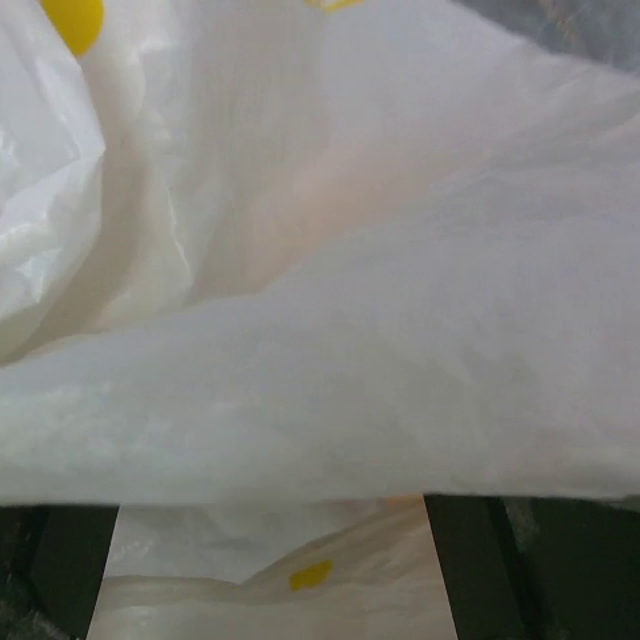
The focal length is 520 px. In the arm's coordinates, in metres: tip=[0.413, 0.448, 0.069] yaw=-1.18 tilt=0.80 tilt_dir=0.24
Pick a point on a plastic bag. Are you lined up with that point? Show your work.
Plastic bag: pixel (367, 583)
Spot straight below the gripper: (270, 394)
Error right in the image ≈ 0.042 m
Error up in the image ≈ -0.083 m
Image right, in the arm's axes = (cos(yaw), sin(yaw)) = (cos(-1.18), sin(-1.18)) = (0.381, -0.925)
Image up, in the arm's axes = (-sin(yaw), cos(yaw)) = (0.925, 0.381)
Move = error right * image right + error up * image up = 0.042 * (0.381, -0.925) + (-0.083) * (0.925, 0.381) = (-0.061, -0.070) m
New position = tip + move = (0.413, 0.448) + (-0.061, -0.070) = (0.352, 0.378) m
Distance to move = sqrt((-0.061)^2 + (-0.070)^2) = 0.093 m
Lined up (within 0.02 m)? 0.093 >= 0.02, so no
